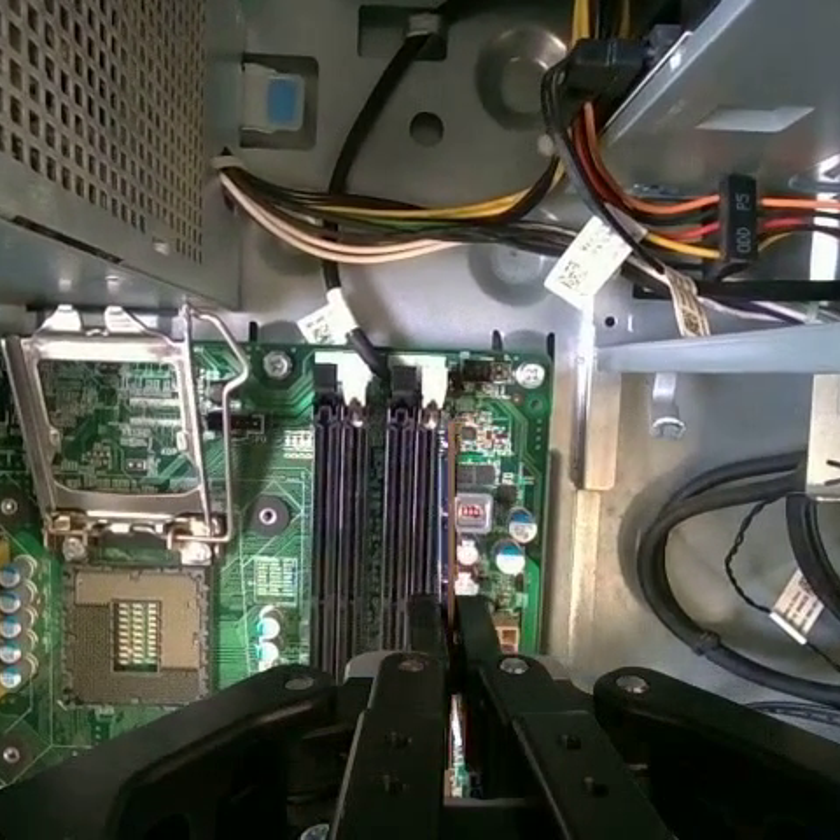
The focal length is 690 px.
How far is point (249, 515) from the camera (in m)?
0.200
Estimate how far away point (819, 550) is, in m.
0.187
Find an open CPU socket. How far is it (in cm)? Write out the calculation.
Pixel: (139, 632)
Edges: (65, 636), (205, 636)
Apparent size = 205 - 65 = 140 px
True size: about 4.1 cm
Depth = focal length * true size / apparent size = 690 * 4.1 / 140 = 20.2 cm
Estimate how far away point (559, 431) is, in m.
0.209
